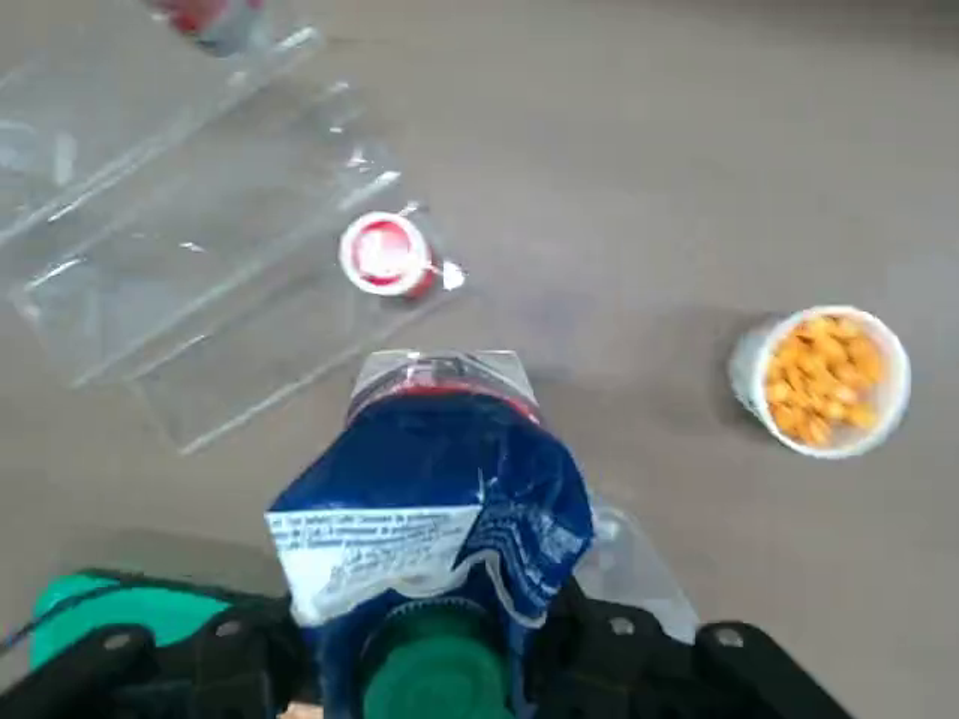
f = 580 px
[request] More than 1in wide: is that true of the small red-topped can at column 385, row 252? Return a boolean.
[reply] True
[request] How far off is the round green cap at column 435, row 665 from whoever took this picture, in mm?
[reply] Around 94mm.
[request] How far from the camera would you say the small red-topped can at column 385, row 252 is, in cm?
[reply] Around 39cm.
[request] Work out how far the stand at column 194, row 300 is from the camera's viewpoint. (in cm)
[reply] Around 50cm.
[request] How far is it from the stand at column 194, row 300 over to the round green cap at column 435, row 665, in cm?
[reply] Around 49cm.
